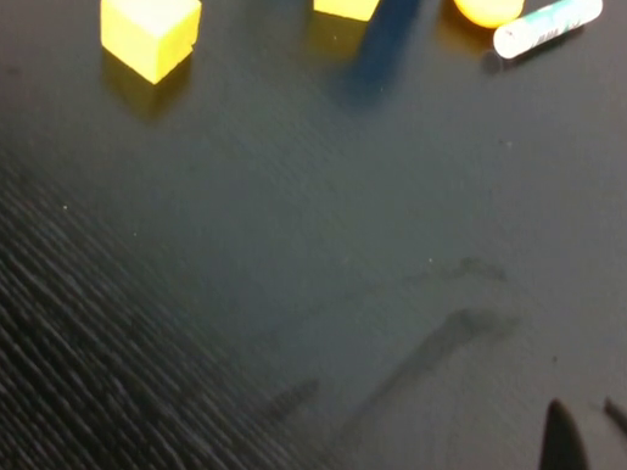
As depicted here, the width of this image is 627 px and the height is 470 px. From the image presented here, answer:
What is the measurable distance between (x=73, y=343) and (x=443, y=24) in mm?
296

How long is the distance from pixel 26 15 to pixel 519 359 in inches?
12.05

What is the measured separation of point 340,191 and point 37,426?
18.5 cm

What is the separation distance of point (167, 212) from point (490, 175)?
0.186 meters

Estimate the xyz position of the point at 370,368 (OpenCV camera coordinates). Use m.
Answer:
(0.027, 0.064, 0.352)

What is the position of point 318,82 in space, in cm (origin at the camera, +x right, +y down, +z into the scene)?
(0.3, -8.6, 41.4)

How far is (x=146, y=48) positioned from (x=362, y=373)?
191mm

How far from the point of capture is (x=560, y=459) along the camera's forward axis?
10.6cm

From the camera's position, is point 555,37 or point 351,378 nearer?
point 351,378

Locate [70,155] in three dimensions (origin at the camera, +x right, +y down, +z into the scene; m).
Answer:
(-0.116, -0.038, 0.350)

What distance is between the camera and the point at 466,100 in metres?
0.441

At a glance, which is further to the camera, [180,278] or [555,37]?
[555,37]

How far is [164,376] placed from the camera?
32.0 cm

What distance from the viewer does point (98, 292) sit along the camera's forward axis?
0.326 m

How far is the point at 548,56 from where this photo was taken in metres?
0.478

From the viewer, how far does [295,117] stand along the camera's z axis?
399 millimetres

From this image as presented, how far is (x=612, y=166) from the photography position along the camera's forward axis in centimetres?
45.5

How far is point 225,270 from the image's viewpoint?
1.146ft

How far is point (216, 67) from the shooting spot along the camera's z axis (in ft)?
1.303

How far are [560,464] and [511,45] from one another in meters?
0.395
